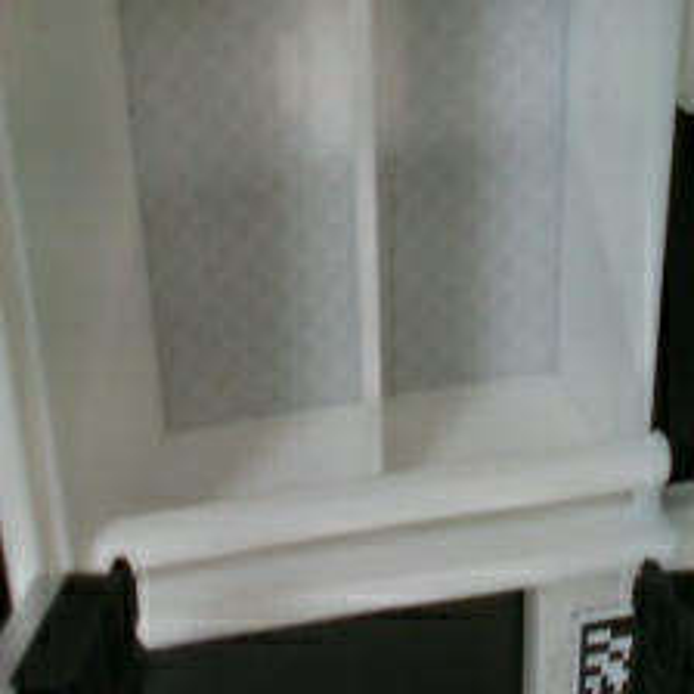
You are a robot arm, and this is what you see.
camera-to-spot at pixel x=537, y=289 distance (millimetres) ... 150
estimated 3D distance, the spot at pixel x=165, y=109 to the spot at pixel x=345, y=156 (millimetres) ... 50
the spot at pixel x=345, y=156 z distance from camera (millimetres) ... 141
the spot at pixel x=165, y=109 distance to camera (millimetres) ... 137
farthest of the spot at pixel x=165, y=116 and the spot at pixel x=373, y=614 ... spot at pixel x=373, y=614
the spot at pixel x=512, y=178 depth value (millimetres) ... 144
